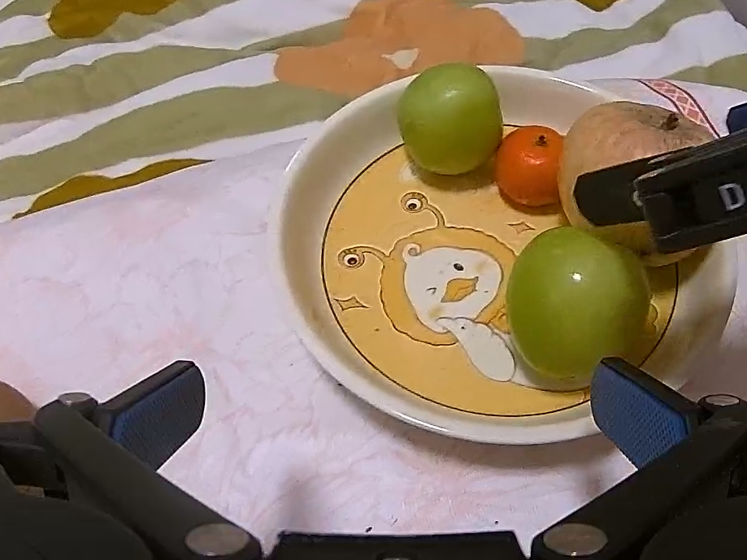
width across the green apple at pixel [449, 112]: 4.8 cm
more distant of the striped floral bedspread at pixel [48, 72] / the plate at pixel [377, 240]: The striped floral bedspread
